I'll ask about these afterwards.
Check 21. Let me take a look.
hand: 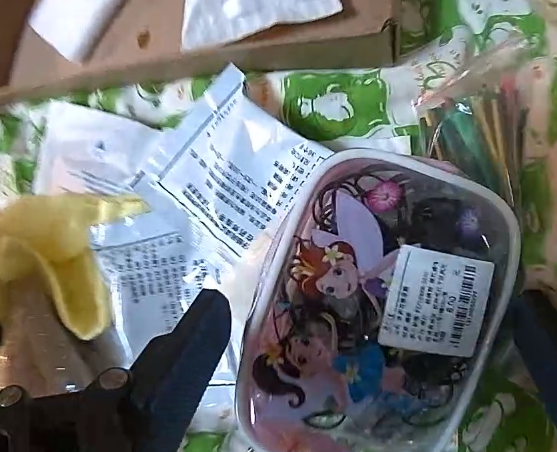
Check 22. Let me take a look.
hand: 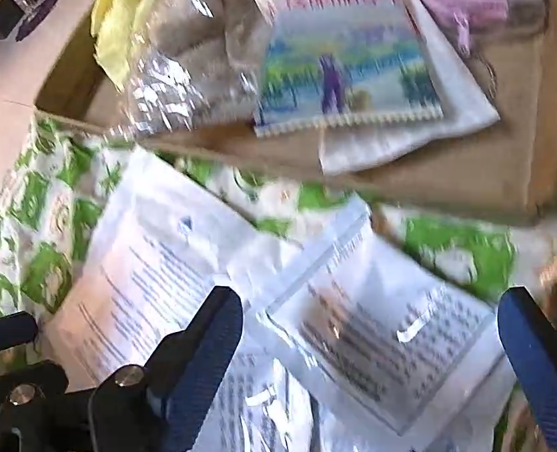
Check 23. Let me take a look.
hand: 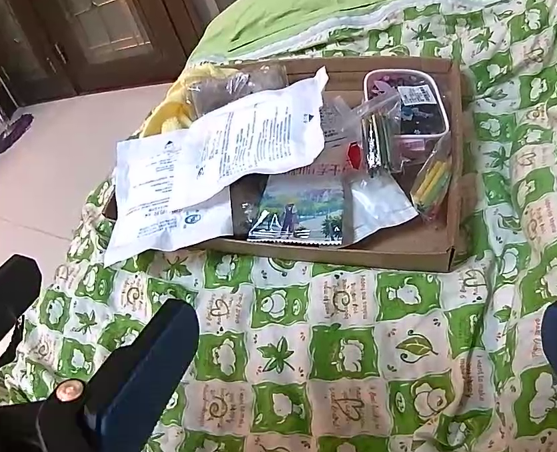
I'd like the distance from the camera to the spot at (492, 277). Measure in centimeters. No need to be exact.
25
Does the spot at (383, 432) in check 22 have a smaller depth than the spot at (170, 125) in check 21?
yes
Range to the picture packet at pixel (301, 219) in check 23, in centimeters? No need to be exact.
29
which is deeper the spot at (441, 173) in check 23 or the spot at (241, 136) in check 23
spot at (241, 136) in check 23
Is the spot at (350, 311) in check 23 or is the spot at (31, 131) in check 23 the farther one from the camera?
spot at (31, 131) in check 23
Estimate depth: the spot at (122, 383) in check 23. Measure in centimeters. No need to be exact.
8
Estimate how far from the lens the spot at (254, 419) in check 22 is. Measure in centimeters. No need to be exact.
15
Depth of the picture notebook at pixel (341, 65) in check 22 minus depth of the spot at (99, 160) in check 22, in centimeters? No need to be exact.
-10
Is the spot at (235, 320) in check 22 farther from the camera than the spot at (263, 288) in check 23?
no
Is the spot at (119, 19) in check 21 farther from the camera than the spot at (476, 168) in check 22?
yes
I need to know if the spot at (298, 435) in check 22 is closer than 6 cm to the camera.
no
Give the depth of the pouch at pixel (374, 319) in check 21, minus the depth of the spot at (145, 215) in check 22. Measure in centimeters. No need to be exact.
-10
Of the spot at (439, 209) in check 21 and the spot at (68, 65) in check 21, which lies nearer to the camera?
spot at (439, 209) in check 21
